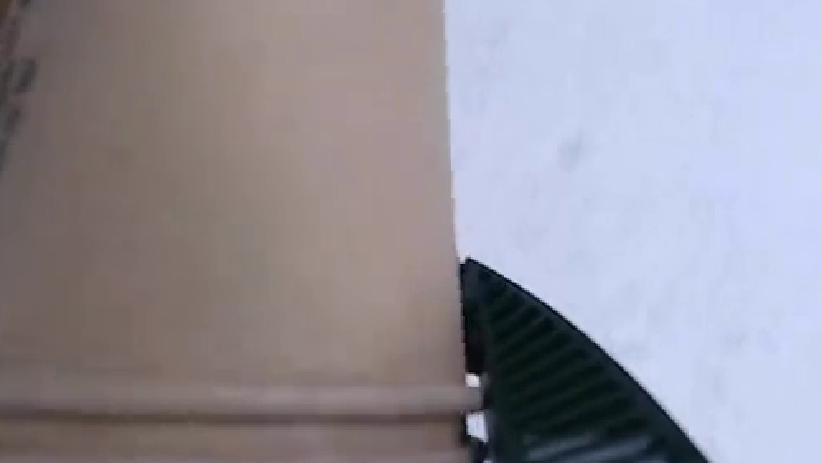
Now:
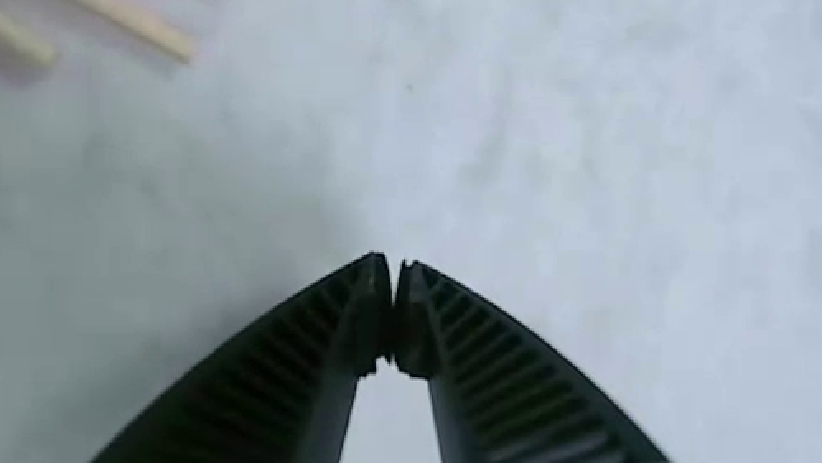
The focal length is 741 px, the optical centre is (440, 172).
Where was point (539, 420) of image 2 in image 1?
on the gripper
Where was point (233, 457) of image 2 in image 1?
on the gripper
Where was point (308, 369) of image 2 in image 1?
on the gripper
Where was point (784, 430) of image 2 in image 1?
out of view
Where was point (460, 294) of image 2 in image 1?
on the gripper
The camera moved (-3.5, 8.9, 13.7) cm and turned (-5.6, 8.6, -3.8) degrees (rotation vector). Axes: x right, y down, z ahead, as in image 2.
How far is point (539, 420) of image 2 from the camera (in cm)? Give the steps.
In image 1: it moves with the camera, so can't triangulate
Estimated depth ≈ 9.0 cm
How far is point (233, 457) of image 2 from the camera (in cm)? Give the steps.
In image 1: it moves with the camera, so can't triangulate
Estimated depth ≈ 8.4 cm
